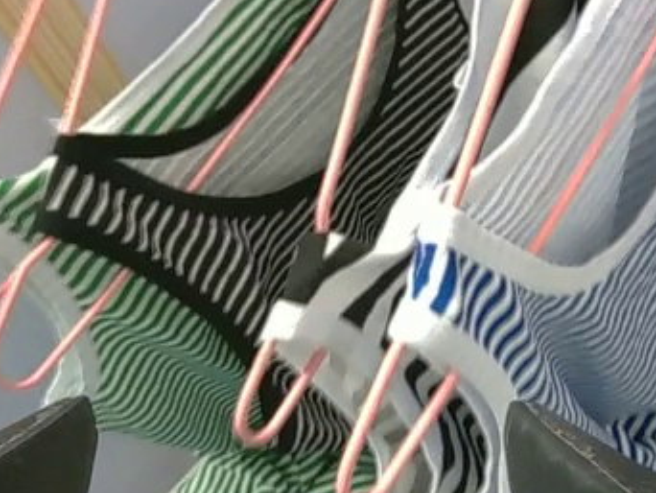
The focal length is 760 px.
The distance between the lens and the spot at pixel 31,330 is 58.6 centimeters.
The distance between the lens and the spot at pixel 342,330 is 27.6 centimeters.
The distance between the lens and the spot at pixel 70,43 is 46.7 centimeters.
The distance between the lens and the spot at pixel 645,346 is 40.9 centimeters.
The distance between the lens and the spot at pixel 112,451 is 67.7 centimeters.
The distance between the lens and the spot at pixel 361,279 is 27.0 centimeters.
